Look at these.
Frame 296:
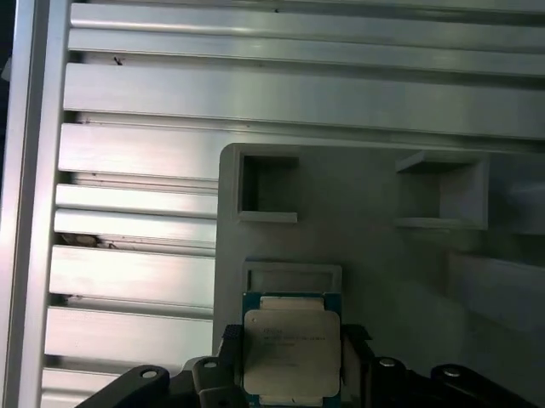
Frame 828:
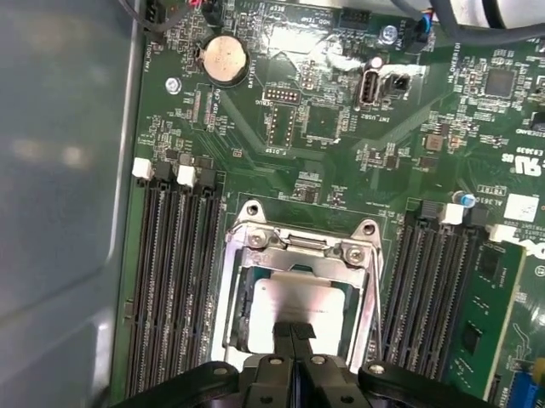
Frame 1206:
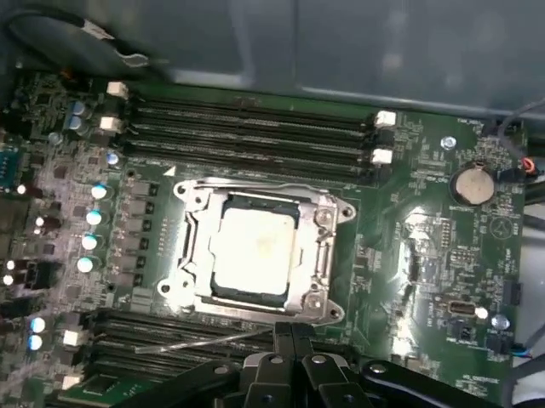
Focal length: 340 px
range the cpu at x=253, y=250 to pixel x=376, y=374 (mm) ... 93
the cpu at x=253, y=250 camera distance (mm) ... 183
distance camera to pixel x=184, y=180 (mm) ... 197
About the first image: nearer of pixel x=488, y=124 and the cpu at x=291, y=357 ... cpu at x=291, y=357
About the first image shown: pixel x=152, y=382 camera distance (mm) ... 98
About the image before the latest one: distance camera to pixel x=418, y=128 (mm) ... 155
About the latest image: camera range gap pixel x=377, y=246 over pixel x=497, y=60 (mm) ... 47
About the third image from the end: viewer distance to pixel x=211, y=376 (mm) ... 103
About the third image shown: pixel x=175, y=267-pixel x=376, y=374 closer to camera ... pixel x=376, y=374
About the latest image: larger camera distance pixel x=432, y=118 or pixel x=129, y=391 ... pixel x=432, y=118
